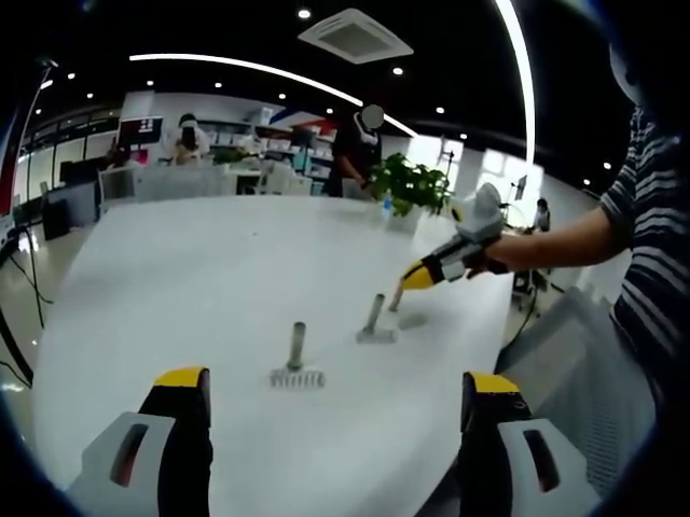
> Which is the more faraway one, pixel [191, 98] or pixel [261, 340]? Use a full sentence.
Out of pixel [191, 98] and pixel [261, 340], the one further from the camera is pixel [191, 98].
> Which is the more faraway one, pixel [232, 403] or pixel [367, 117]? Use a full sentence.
Out of pixel [232, 403] and pixel [367, 117], the one further from the camera is pixel [367, 117].
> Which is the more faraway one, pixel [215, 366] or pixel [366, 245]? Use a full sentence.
Out of pixel [215, 366] and pixel [366, 245], the one further from the camera is pixel [366, 245].
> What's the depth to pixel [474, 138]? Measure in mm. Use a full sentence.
The z-distance from the camera to pixel [474, 138] is 3808 mm.
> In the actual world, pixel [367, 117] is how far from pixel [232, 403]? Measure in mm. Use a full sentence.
Measured in 3D, the distance from pixel [367, 117] to pixel [232, 403] is 1833 mm.
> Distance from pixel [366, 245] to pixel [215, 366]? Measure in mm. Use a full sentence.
The distance of pixel [215, 366] from pixel [366, 245] is about 538 mm.
